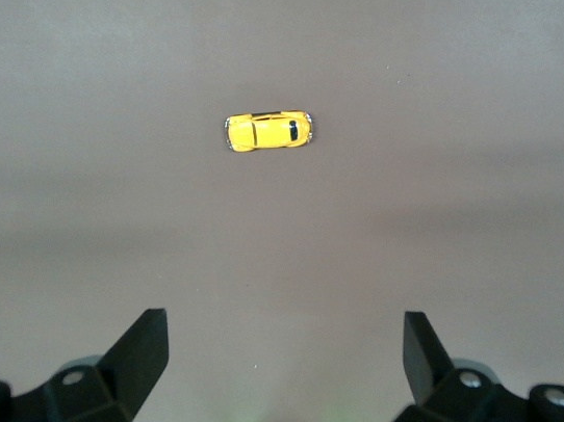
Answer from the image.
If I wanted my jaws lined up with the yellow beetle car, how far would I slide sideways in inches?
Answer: Left: 0.8 inches.
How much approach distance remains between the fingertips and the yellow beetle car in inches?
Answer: ~13.9 inches.
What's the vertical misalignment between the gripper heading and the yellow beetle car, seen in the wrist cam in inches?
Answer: Up: 3.0 inches.
